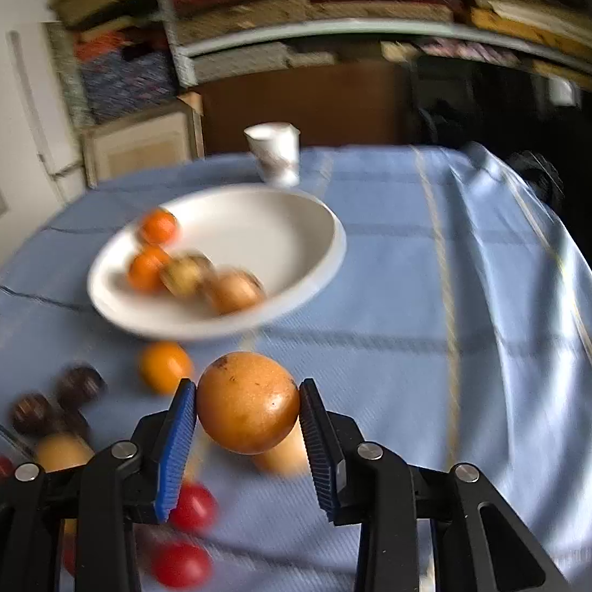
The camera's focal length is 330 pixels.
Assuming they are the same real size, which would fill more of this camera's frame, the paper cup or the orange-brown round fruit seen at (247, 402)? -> the orange-brown round fruit
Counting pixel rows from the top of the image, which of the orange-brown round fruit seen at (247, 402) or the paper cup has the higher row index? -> the orange-brown round fruit
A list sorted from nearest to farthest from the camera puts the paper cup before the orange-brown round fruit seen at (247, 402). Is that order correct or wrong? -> wrong
